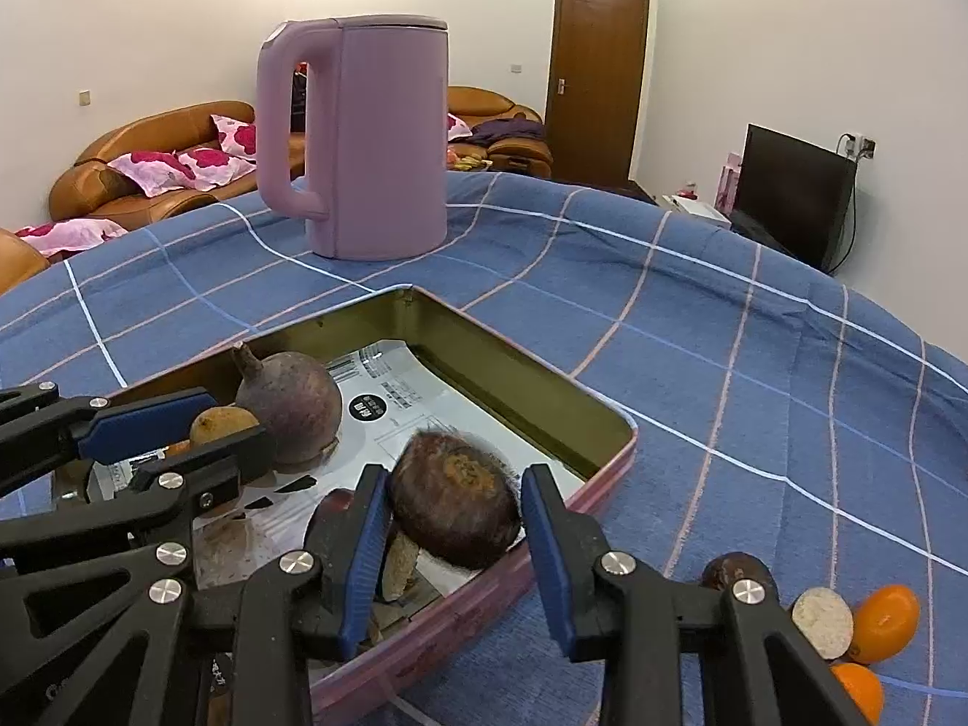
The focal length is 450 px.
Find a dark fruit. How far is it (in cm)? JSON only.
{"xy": [453, 498], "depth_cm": 10.4}
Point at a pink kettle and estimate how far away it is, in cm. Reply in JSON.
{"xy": [372, 199], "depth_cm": 35.1}
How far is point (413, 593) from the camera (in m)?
0.14
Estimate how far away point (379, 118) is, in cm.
31.5
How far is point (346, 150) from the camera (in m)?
0.32
